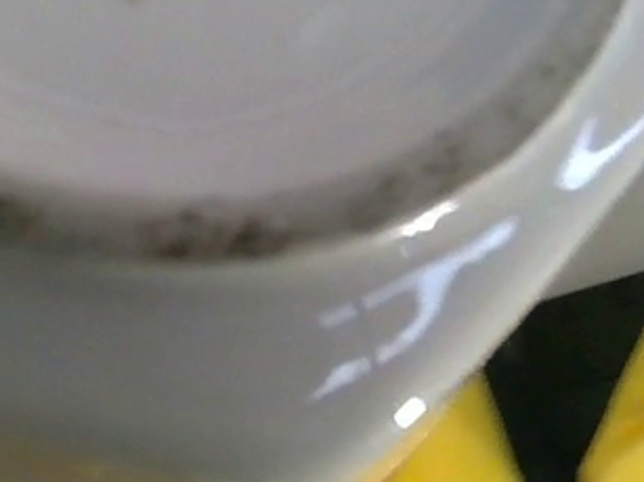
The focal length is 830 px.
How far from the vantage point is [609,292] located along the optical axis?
8.58 inches

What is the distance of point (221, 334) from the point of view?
0.174 feet

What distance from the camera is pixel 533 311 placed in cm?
22.9

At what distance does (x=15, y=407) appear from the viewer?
5.0cm

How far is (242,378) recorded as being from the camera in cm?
5.4

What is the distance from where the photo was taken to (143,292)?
0.166 ft

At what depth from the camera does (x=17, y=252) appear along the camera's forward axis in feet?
0.157

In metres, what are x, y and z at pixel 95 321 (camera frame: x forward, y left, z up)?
(0.050, 0.014, -0.005)

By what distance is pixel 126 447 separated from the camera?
2.09 inches

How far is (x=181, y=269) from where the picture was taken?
0.168 feet

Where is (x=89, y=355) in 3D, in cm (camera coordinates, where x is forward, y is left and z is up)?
(5.1, 1.5, -0.7)
